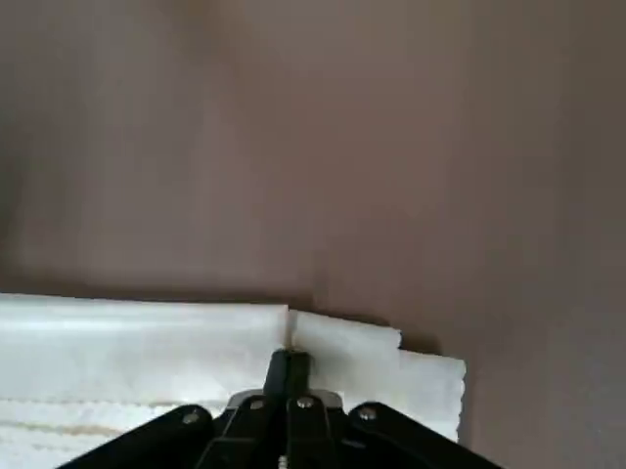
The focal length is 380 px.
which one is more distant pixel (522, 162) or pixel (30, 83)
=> Pixel (30, 83)
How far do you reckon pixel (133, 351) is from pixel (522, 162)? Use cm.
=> Approximately 17.6 cm
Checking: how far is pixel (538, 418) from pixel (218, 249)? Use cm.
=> Approximately 14.6 cm
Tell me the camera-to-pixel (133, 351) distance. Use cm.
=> Approximately 15.4 cm
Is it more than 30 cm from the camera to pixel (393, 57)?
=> No
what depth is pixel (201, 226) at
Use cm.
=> Approximately 16.5 cm
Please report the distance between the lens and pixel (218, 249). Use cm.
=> Approximately 16.4 cm
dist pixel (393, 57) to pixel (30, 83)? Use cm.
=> Approximately 16.7 cm
